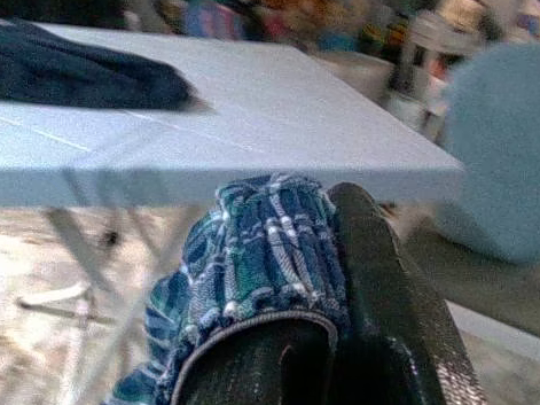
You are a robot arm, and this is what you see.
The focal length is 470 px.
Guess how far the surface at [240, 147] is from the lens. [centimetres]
48.8 cm
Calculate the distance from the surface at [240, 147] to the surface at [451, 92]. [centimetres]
68.6 cm
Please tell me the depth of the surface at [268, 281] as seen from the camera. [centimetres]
6.3 cm
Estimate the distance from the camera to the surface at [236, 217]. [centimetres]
7.8 cm
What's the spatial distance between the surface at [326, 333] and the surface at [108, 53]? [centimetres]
61.1 cm
